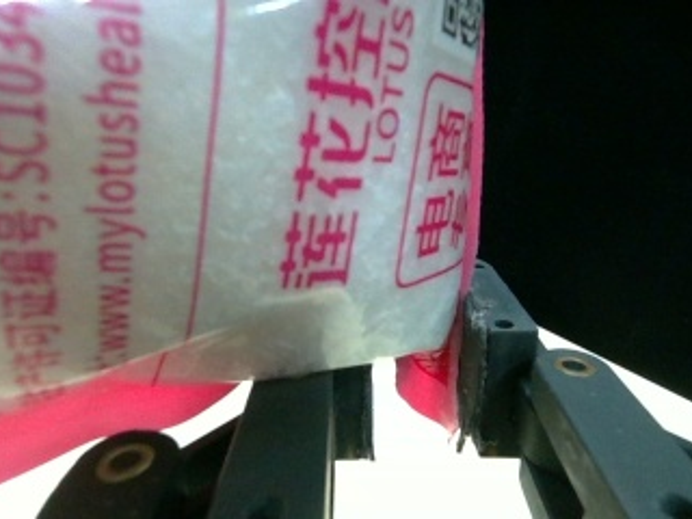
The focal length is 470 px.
Checking: how far is the spot at <502, 364> from my camera right now? Roughly is fine.
approx. 3 inches
How far away from the viewer does the spot at <466, 463> sit? Roughly is fine.
approx. 8 inches
Camera-to-spot at <398, 327> range? Roughly is fine.
approx. 3 inches
Which one is closer to the lens, the spot at <600, 394> or the spot at <65, 29>, in this image?
the spot at <65, 29>
Check: the spot at <202, 353> nearer than 1.1 inches to camera? True or false?
false
Say whether the spot at <422, 154> is located less than 1 inch from the camera that shot this. True or false?
false
